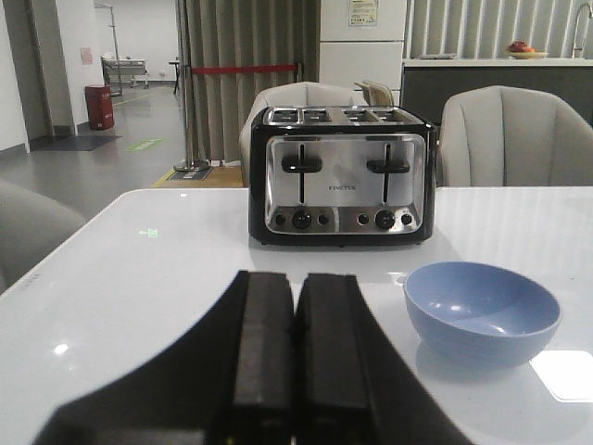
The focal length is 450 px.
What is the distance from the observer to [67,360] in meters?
0.42

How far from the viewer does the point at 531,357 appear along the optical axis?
0.38m

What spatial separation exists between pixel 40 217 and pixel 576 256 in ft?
2.58

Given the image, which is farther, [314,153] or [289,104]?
[289,104]

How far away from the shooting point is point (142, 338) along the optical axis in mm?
452

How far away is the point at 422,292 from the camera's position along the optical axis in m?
0.47

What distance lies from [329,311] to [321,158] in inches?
20.55

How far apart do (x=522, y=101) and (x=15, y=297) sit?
1378mm

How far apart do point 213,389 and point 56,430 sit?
2.2 centimetres

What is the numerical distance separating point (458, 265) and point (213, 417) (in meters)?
0.46

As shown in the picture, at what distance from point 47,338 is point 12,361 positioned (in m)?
0.04

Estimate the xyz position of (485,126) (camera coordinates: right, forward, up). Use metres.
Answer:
(0.566, 1.377, 0.227)

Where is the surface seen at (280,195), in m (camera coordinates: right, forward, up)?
(-0.023, 0.625, 0.009)

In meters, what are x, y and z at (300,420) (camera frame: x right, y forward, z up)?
(0.001, 0.072, -0.034)

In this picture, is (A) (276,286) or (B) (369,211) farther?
(B) (369,211)

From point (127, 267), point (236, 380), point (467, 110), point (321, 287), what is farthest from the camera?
point (467, 110)

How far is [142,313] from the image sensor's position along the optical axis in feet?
1.63

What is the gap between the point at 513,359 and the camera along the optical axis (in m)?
0.37

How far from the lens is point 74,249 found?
0.66 metres

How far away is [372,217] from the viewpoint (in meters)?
0.63

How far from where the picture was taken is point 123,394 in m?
0.07

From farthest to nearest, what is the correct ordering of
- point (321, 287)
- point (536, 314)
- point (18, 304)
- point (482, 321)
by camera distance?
point (18, 304) > point (482, 321) > point (536, 314) > point (321, 287)

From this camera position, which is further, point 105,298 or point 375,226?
point 375,226
